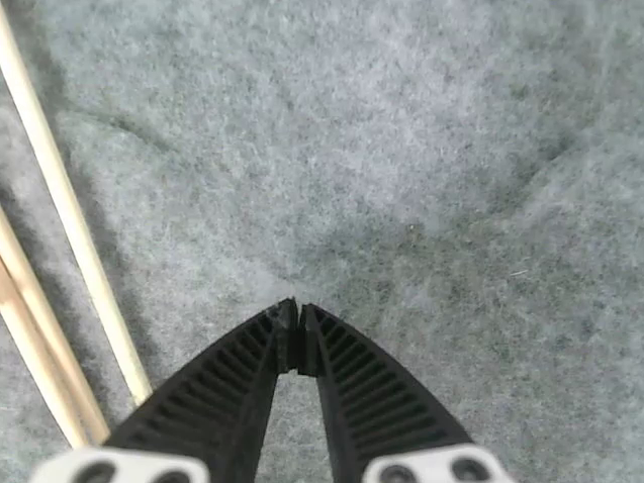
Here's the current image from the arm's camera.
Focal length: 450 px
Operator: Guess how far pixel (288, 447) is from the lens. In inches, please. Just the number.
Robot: 5.8
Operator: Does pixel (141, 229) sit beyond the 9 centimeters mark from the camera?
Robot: yes
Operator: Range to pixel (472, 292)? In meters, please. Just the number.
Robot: 0.144
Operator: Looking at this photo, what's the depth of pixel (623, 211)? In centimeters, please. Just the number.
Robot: 14.2
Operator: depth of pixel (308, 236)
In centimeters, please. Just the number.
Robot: 14.1
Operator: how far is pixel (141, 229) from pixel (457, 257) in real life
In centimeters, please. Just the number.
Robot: 9.7
